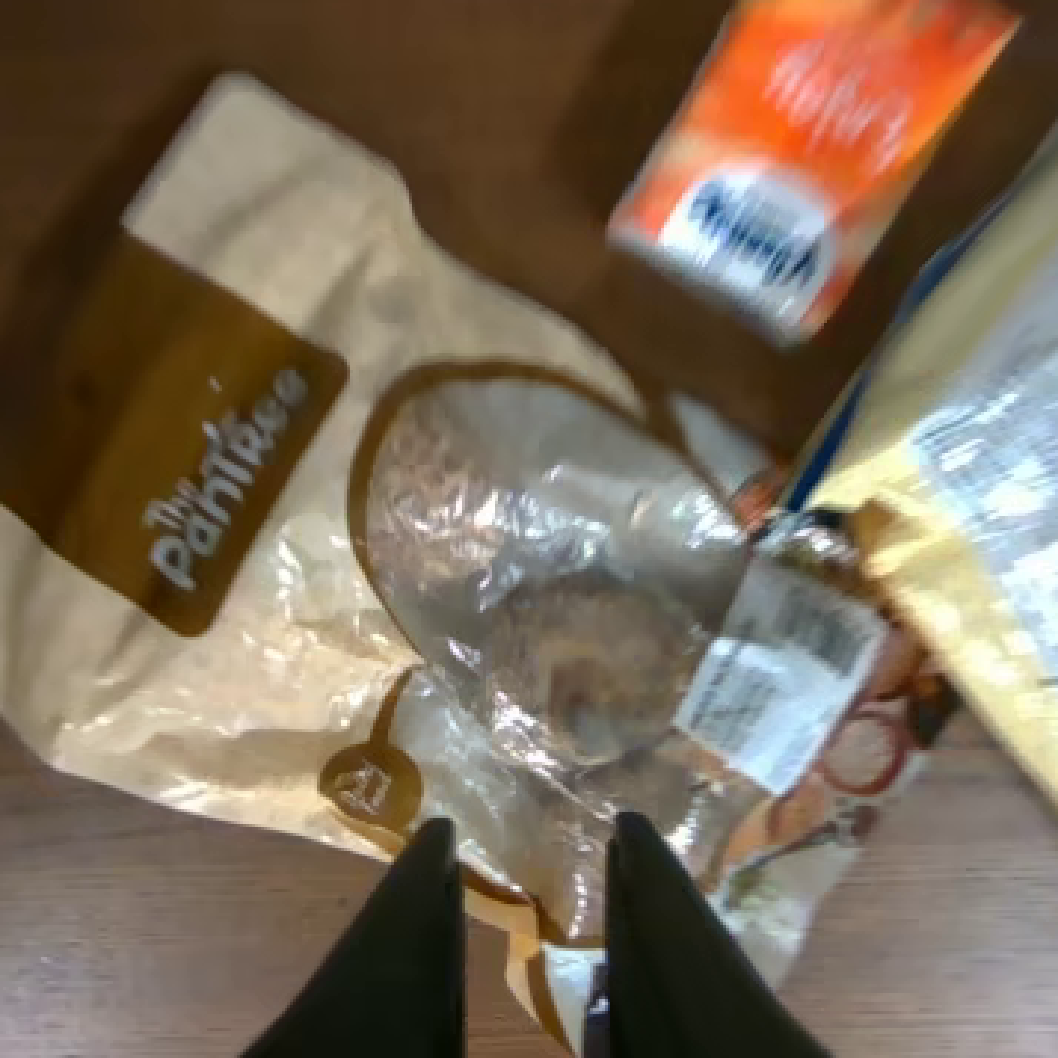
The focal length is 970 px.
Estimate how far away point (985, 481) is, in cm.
19.5
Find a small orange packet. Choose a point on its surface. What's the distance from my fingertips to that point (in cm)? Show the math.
Where the fingertips would meet: at (532, 867), depth ≈ 9.5 cm
Small orange packet: at (840, 78), depth ≈ 19.8 cm
Ahead = object depth - fingertip depth = 19.8 - 9.5 = 10.3 cm
Right of the fingertips ≈ 6.3 cm
Down from the fingertips ≈ -12.6 cm
Straight-line distance = √(ahead² + right² + down²) = √(10.3² + 6.3² + (-12.6)²) = 17.5 cm
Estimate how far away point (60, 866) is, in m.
0.263
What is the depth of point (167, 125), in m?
0.232
